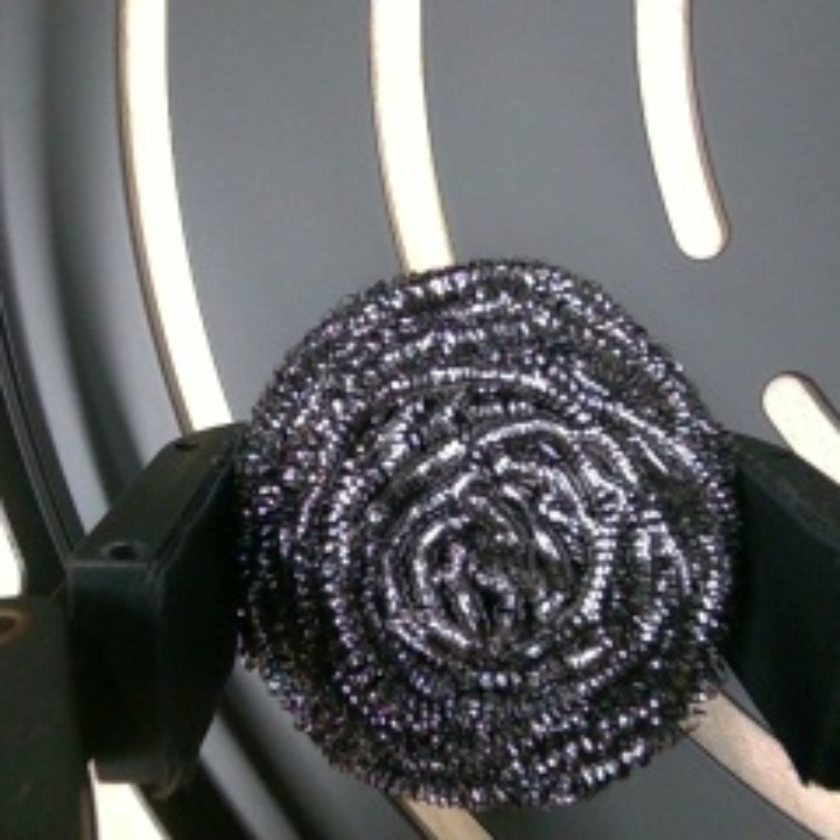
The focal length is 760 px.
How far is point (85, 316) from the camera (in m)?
0.121
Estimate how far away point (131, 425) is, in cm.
12.1
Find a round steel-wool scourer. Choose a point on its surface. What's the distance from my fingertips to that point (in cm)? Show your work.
Where the fingertips would meet: at (454, 464), depth ~ 11.2 cm
Round steel-wool scourer: at (491, 502), depth ~ 6.7 cm
Ahead = object depth - fingertip depth = 6.7 - 11.2 = -4.5 cm
Right of the fingertips ~ 0.0 cm
Down from the fingertips ~ 0.1 cm
Total distance = sqrt(ahead**2 + right**2 + down**2) = sqrt((-4.5)**2 + 0.0**2 + 0.1**2) = 4.5 cm
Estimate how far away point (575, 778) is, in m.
0.069
